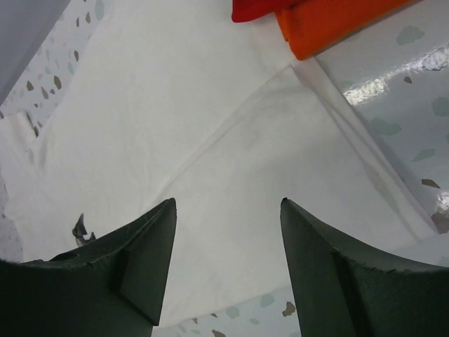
Q: How far ahead, along the approach direction, is the white cloth at pixel (151, 126) from the gripper fingers? (Unit: cm) Just the number.
A: 14
